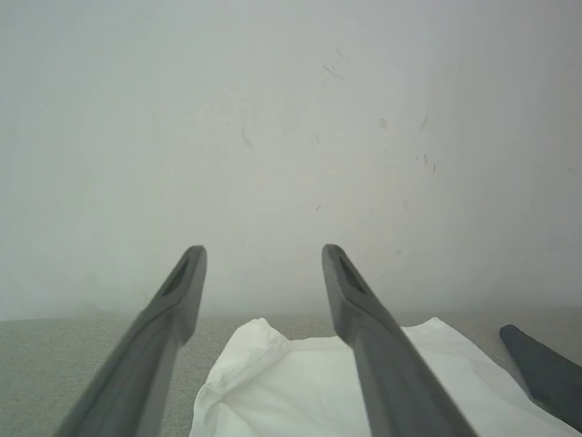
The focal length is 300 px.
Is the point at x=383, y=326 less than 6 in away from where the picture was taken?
yep
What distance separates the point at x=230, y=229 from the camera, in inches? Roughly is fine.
approx. 19 in
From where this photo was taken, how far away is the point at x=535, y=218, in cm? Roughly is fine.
approx. 54 cm
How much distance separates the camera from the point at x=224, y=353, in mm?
approx. 296 mm
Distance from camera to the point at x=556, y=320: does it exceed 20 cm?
yep
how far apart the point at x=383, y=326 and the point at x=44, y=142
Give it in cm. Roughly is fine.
approx. 52 cm
